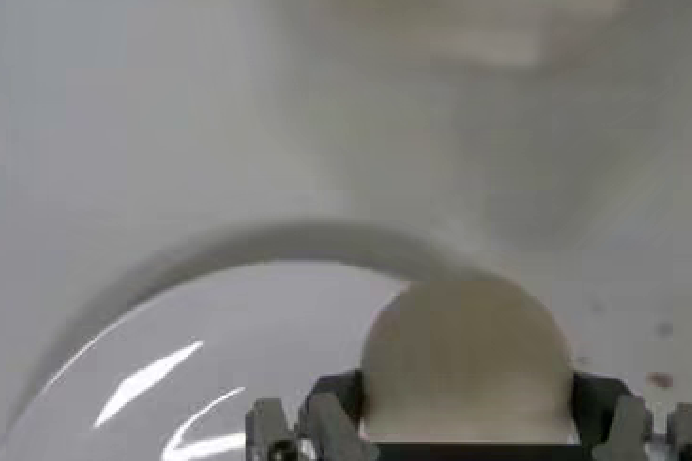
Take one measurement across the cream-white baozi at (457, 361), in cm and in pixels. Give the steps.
True span ≈ 7.7 cm
Edge pixels: (361, 361), (571, 361)
Apparent span = 571 - 361 = 210 px
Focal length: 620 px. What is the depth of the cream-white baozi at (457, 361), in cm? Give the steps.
Depth = focal length · true span / apparent span = 620 · 7.7 / 210 = 22.7 cm
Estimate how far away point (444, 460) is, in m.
0.158
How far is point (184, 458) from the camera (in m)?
0.331
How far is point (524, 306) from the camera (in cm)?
23.0
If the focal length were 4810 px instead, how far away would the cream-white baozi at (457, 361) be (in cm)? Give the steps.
Depth = focal length · true span / apparent span = 4810 · 7.7 / 210 = 176.4 cm
